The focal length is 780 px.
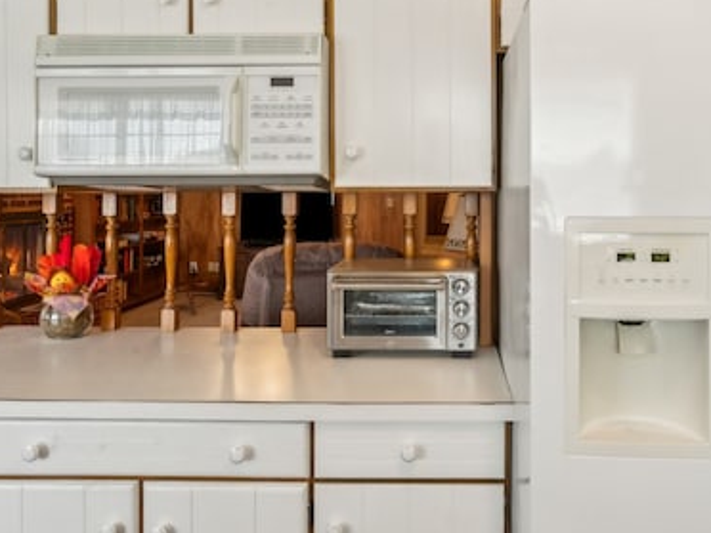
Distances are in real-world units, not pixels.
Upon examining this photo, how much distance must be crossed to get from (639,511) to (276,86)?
139 cm

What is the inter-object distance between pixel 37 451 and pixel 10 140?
3.05 feet

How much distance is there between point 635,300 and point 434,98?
959 mm

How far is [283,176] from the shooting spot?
85.1 inches

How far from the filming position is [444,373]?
6.71ft

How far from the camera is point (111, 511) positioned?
6.15 ft

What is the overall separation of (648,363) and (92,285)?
5.84 feet

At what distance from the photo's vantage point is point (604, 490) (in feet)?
4.74

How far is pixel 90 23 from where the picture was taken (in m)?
2.27

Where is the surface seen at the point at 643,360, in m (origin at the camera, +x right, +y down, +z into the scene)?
(0.57, 0.19, 1.50)

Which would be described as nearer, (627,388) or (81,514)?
(627,388)

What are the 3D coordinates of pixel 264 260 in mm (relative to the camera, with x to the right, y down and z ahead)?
(-334, -23, 3004)

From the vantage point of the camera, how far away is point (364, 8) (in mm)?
2162

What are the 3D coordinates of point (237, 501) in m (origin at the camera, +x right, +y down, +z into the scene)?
(-0.26, 0.53, 1.84)

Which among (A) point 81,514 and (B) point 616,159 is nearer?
(B) point 616,159

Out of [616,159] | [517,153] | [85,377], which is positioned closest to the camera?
[616,159]

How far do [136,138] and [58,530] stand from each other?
0.99m

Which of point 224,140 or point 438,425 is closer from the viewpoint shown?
point 438,425

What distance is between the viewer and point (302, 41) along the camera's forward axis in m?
2.13

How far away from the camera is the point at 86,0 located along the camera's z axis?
89.5 inches

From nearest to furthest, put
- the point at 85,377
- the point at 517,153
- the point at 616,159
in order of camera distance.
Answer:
the point at 616,159
the point at 517,153
the point at 85,377

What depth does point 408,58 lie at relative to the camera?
7.06 ft

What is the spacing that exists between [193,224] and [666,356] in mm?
5236
